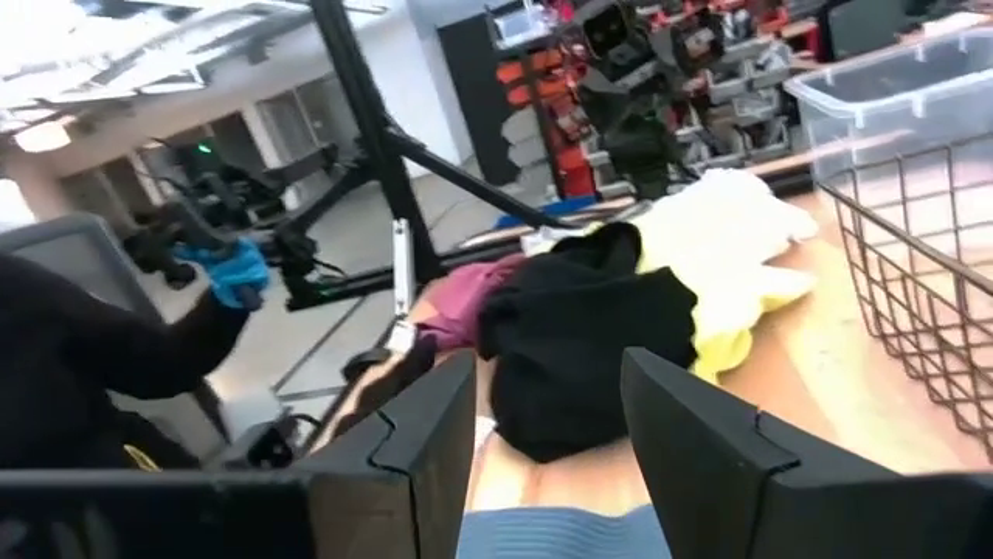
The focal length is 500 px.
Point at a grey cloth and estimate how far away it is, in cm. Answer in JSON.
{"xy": [550, 533], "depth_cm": 27.7}
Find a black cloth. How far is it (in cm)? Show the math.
Position in the image: (574, 309)
Edge pixels: (496, 420), (663, 269)
Span in the image = sqrt((663 - 496)**2 + (420 - 269)**2) = 225 px
Real span ~ 17.4 cm
Depth = focal length * real span / span in the image = 500 * 17.4 / 225 = 38.7 cm
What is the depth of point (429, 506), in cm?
6.5
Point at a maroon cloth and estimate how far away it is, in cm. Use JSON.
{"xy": [456, 297], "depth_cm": 56.3}
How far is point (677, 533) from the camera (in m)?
0.081
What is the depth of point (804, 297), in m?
0.444
